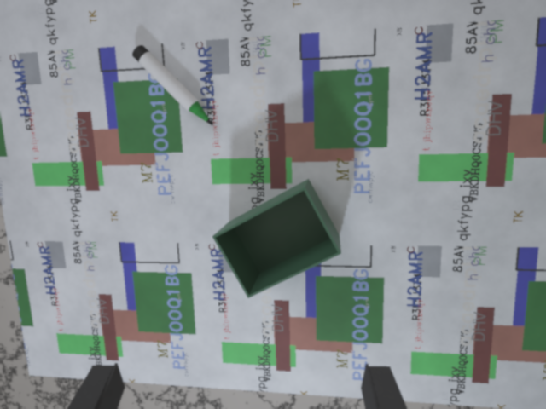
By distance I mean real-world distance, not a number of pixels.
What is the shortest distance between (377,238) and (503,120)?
16.3cm

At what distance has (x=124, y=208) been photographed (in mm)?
434

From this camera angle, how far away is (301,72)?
1.246 ft

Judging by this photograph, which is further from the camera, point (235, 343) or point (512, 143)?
point (235, 343)

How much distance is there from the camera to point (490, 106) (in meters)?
0.361

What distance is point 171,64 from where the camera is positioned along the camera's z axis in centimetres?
39.7

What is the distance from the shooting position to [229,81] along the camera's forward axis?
39.1cm

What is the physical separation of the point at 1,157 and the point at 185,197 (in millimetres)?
226

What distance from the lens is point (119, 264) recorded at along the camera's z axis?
449 millimetres

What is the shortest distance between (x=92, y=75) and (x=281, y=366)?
1.270 feet

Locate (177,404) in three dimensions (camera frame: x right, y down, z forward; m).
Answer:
(-0.396, 0.833, 1.590)

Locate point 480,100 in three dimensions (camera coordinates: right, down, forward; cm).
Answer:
(19.7, -9.8, 36.1)

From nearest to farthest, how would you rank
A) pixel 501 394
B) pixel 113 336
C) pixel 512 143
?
pixel 512 143, pixel 501 394, pixel 113 336

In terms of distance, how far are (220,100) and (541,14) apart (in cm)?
30.6

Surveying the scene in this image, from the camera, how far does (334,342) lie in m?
0.428

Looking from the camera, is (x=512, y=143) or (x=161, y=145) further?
(x=161, y=145)

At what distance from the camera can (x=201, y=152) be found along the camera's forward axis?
40.9cm
